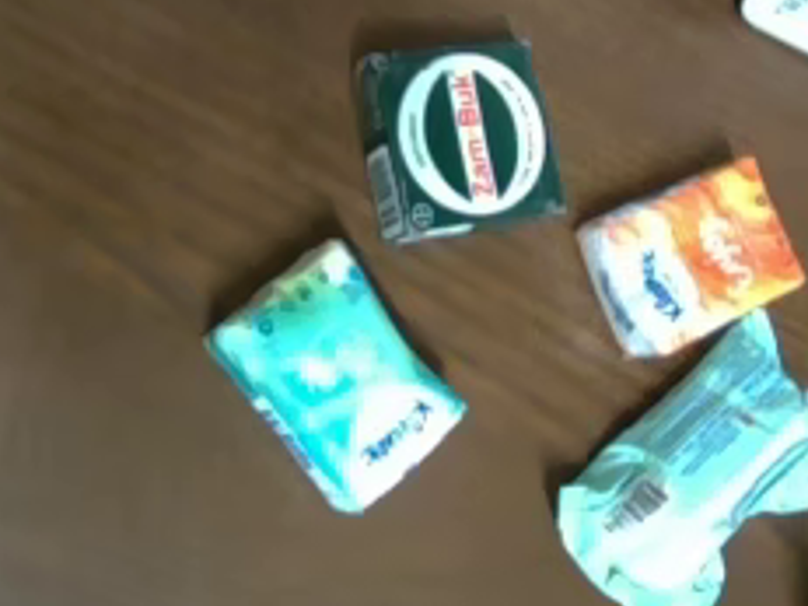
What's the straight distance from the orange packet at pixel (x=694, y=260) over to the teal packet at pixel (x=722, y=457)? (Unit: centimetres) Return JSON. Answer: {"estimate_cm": 7}
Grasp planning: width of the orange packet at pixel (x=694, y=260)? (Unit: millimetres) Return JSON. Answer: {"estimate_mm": 52}
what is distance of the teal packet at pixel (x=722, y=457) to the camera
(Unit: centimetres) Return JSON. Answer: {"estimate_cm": 40}
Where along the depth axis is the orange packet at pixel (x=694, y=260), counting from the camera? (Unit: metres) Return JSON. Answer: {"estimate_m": 0.41}
